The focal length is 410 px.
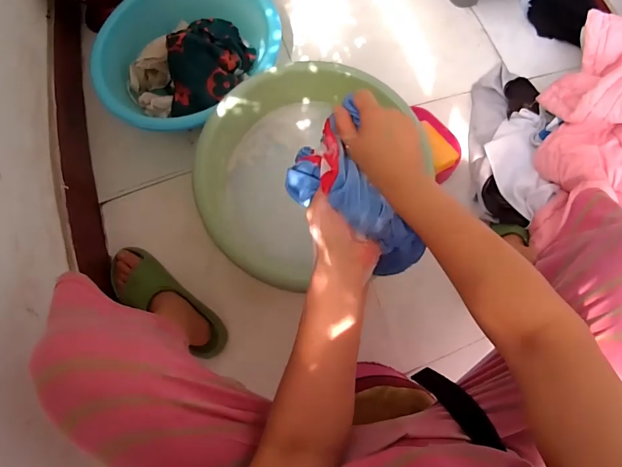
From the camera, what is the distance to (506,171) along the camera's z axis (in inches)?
28.06

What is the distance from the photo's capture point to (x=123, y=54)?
725 millimetres

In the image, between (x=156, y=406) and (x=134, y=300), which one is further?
(x=134, y=300)

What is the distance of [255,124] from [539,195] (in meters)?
0.551

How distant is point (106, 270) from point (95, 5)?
0.663 metres

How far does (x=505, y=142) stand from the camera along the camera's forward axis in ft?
2.428

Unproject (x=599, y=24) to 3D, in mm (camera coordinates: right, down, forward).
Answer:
(597, -416, 599)

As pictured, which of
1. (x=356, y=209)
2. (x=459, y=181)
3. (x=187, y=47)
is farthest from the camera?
(x=459, y=181)

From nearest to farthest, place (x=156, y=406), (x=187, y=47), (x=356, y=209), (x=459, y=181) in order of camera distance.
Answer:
(x=156, y=406) < (x=356, y=209) < (x=187, y=47) < (x=459, y=181)

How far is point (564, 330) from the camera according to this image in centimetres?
27.7

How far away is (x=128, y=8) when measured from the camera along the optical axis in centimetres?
67.3

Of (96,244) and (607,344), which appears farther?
(96,244)

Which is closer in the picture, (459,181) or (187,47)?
(187,47)

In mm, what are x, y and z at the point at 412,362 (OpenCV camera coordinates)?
(192, 248, 734)

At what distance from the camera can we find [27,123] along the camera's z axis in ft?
1.914

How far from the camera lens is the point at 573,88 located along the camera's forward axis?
0.654m

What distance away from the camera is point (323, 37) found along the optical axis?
83.8cm

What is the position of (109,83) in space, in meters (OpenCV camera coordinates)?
(-0.394, -0.287, 0.686)

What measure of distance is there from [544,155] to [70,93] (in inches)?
38.44

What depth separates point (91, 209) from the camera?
71.7 cm

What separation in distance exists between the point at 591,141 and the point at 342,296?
23.01 inches

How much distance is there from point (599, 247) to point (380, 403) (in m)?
0.360

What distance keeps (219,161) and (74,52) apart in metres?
0.510
